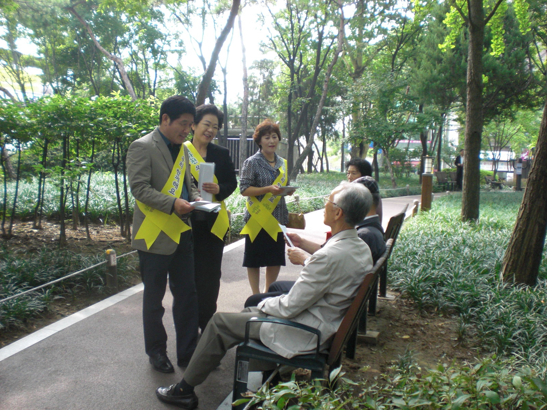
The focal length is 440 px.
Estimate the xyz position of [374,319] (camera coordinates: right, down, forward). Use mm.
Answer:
(1015, 1149, 4398)

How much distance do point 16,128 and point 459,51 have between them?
19.2 m

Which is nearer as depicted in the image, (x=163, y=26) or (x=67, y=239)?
(x=67, y=239)

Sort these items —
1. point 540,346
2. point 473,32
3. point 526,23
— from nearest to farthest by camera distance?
point 540,346
point 473,32
point 526,23

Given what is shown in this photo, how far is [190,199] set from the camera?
350cm

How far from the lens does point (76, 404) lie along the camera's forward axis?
9.29ft

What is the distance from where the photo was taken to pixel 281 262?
438 cm

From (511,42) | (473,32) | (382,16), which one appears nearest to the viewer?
(473,32)

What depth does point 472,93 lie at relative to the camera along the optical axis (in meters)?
8.59

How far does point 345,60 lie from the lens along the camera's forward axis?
1080 inches

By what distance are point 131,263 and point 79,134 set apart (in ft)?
6.60

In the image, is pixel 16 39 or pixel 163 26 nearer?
pixel 16 39

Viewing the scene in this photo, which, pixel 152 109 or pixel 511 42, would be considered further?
pixel 511 42

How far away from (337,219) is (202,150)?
151cm

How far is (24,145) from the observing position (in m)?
6.51

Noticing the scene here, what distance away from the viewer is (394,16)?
2261 cm

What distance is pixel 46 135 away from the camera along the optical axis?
615 centimetres

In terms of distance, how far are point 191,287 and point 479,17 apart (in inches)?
303

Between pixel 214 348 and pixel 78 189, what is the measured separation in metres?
4.80

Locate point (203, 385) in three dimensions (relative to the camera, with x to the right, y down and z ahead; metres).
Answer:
(-0.51, 1.31, 3.17)

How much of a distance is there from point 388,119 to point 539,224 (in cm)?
1674

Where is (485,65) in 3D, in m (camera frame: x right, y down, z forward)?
(9.10, -5.99, 18.78)

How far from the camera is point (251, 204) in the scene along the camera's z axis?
436 cm
